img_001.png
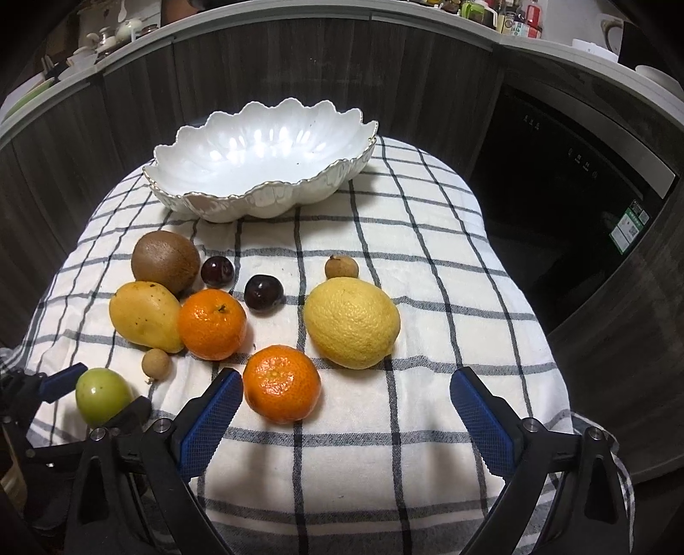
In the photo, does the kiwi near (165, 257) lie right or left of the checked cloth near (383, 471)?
left

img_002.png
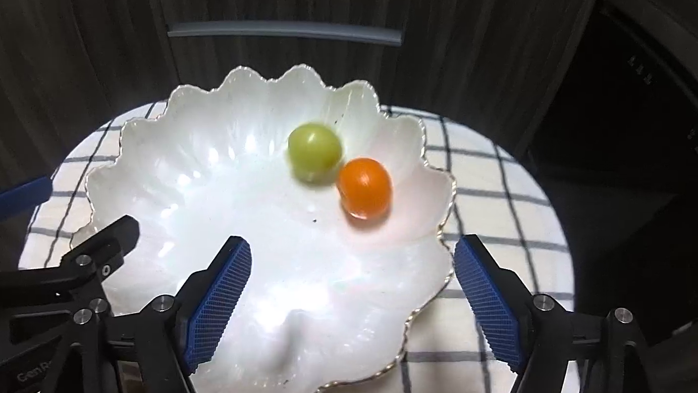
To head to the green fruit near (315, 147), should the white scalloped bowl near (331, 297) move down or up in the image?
up

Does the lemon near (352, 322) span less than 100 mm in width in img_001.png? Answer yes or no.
yes

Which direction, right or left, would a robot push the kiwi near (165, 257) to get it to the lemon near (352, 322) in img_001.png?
right

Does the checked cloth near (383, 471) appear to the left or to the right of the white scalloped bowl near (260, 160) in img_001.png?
right

